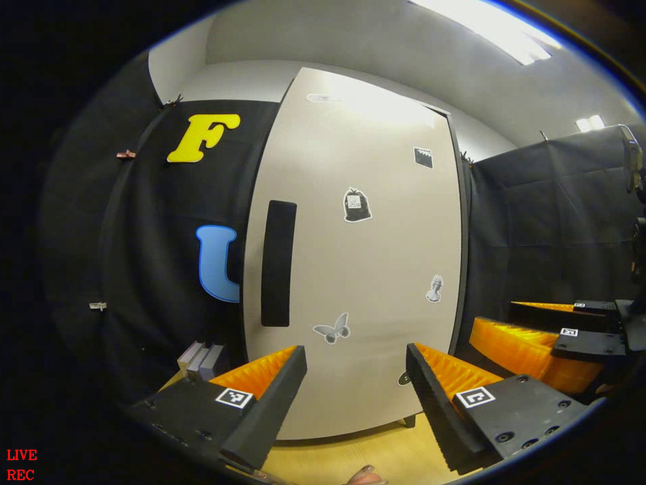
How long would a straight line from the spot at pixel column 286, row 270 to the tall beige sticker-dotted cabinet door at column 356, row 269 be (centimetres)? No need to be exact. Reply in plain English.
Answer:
Straight-line distance, the spot at pixel column 286, row 270 to the tall beige sticker-dotted cabinet door at column 356, row 269: 10 cm.
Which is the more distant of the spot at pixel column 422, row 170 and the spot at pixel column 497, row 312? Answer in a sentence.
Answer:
Comparing how far the spot at pixel column 422, row 170 and the spot at pixel column 497, row 312 are from the camera, the farther is the spot at pixel column 497, row 312.
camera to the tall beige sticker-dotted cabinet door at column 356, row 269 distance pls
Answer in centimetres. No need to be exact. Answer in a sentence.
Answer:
The image puts the tall beige sticker-dotted cabinet door at column 356, row 269 at a depth of 32 cm.
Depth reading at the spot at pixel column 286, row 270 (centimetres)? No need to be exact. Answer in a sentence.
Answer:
Along the camera's viewing axis, the spot at pixel column 286, row 270 is 30 cm out.
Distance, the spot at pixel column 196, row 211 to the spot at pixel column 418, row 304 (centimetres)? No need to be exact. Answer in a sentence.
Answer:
Going straight from the spot at pixel column 196, row 211 to the spot at pixel column 418, row 304 covers 80 cm.
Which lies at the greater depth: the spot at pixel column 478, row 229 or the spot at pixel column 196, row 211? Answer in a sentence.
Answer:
In terms of distance to the camera, between the spot at pixel column 478, row 229 and the spot at pixel column 196, row 211 the larger belongs to the spot at pixel column 478, row 229.
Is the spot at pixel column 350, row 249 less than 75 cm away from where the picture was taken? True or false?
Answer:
true
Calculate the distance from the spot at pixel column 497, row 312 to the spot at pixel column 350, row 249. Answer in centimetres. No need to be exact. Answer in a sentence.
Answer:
Taking depth into account, the spot at pixel column 497, row 312 and the spot at pixel column 350, row 249 are 113 cm apart.
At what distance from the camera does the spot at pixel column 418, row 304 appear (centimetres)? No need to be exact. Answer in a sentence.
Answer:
The spot at pixel column 418, row 304 has a depth from the camera of 32 cm.
